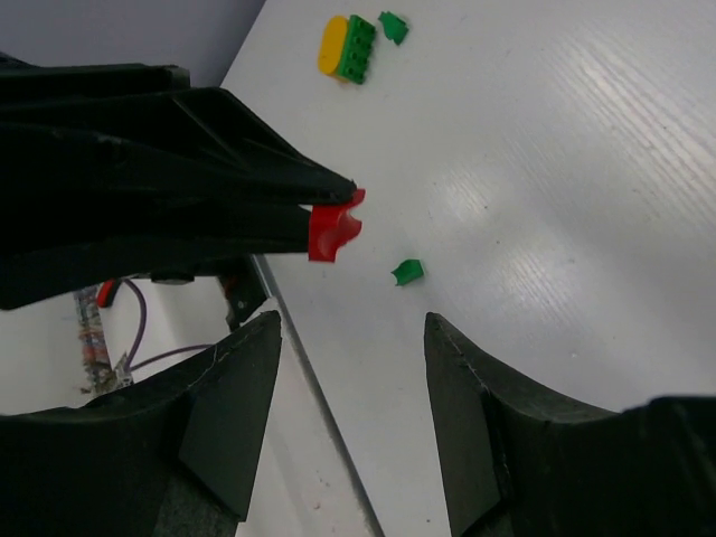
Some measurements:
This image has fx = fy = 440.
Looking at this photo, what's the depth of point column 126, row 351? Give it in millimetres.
910 mm.
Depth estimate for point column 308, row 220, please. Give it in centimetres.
It's roughly 16.4 cm from the lens.
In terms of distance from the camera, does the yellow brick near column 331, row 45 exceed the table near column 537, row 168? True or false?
True
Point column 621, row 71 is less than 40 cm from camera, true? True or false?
True
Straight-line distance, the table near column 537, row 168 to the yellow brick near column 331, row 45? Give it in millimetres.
It's about 272 mm.
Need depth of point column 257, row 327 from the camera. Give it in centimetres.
It's roughly 12.5 cm from the lens.
